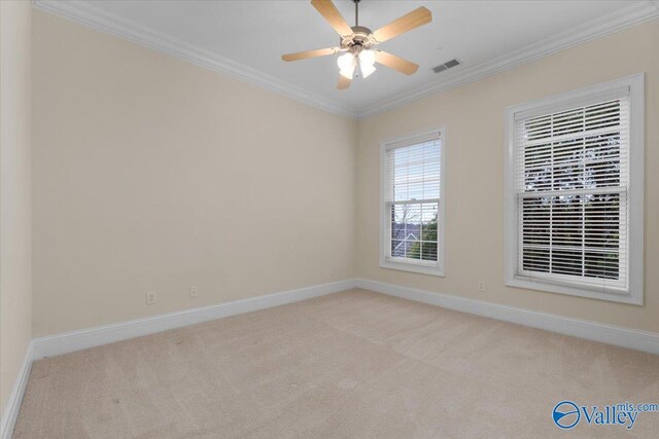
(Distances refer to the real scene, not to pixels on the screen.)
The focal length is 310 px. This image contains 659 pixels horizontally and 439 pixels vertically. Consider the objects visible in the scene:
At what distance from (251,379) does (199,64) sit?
322 cm

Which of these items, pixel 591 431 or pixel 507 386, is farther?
pixel 507 386

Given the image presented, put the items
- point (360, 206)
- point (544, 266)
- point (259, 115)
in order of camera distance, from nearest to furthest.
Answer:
point (544, 266), point (259, 115), point (360, 206)

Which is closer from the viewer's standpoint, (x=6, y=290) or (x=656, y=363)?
(x=6, y=290)

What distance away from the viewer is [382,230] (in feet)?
15.9

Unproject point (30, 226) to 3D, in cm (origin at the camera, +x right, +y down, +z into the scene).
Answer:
(-236, 6, 241)

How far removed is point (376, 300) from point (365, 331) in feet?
3.97

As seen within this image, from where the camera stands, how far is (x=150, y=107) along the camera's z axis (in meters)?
3.05

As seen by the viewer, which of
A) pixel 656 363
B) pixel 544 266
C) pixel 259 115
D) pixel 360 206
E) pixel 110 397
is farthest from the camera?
pixel 360 206

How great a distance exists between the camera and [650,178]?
2.63m

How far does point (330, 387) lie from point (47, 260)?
8.23 feet

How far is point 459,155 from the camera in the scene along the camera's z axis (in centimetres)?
389

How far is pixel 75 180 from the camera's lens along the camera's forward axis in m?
2.66

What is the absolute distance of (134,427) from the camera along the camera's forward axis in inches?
66.7

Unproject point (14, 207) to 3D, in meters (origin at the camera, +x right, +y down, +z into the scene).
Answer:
(-1.94, -0.08, 1.89)

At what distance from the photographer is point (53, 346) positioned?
2535mm

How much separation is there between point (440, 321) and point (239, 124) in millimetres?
3308

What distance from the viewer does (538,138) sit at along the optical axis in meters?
3.31

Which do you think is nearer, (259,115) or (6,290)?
(6,290)

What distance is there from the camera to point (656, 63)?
2.63 meters

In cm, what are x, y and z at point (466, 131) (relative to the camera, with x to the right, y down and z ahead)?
(171, -110, 382)

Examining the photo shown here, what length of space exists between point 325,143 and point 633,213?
3.60 m

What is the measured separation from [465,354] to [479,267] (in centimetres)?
139
